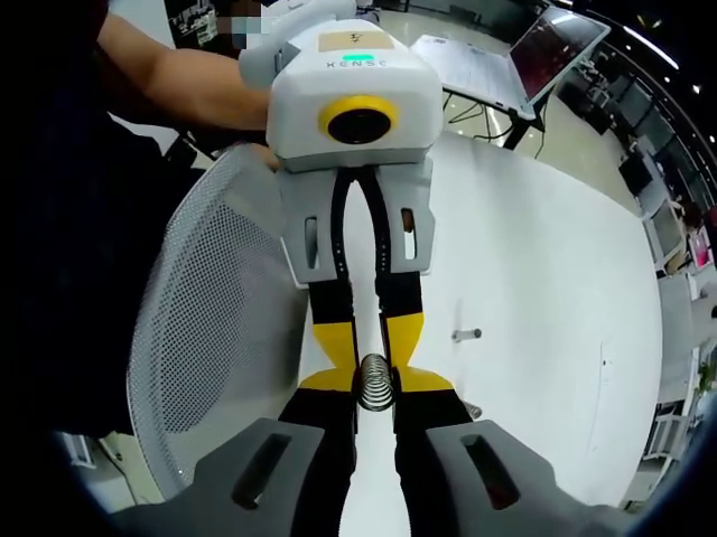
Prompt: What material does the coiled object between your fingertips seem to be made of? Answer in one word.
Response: Metal

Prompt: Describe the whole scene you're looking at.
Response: A white and black gripper device with yellow parts is held over a white tabletop, with a small coil between its fingertips. A person in dark clothing is on the left next to a pale perforated container, and a couple of small cylindrical pieces lie on the table. An open laptop and a room with a shiny floor and bright lights are in the background.

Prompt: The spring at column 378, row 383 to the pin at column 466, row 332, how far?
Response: 194 millimetres.

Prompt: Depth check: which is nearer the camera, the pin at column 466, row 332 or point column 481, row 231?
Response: The pin at column 466, row 332.

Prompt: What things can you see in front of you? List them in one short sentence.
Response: I can see a gripper device, a coil spring, small metal cylinders, a white table, a perforated basket, a laptop and a person's arm.

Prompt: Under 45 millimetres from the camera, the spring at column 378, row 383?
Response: No.

